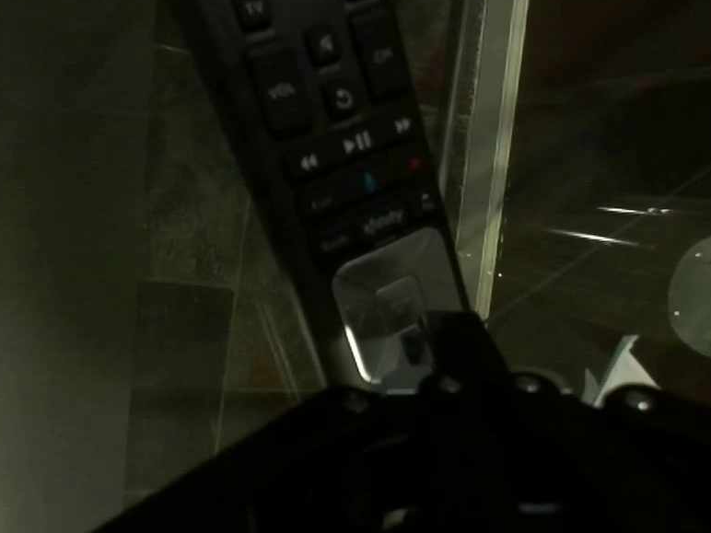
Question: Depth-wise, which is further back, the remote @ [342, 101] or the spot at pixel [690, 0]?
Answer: The spot at pixel [690, 0]

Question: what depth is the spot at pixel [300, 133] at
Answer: ~15.5 centimetres

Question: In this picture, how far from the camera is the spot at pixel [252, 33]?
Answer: ~14.9 centimetres

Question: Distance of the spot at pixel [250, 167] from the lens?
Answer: ~15.7 centimetres

